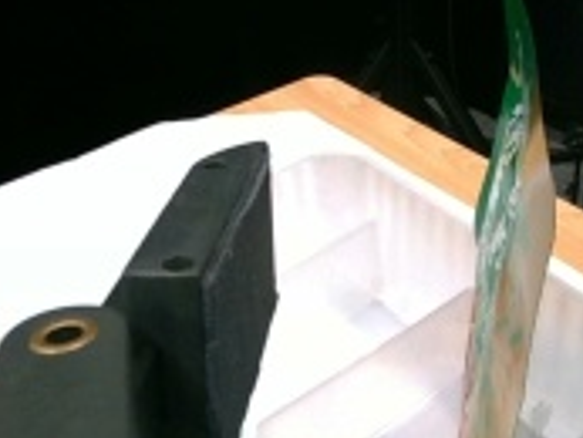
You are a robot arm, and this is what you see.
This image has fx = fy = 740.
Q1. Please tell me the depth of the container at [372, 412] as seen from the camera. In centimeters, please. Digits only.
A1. 36.2

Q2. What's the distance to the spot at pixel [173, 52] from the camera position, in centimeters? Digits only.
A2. 149.8

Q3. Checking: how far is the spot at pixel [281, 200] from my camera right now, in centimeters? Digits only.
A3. 41.4

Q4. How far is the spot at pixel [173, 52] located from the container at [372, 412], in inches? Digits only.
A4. 49.1

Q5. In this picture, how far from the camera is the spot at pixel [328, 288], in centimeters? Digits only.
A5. 40.9

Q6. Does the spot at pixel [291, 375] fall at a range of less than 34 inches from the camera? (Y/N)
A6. Y

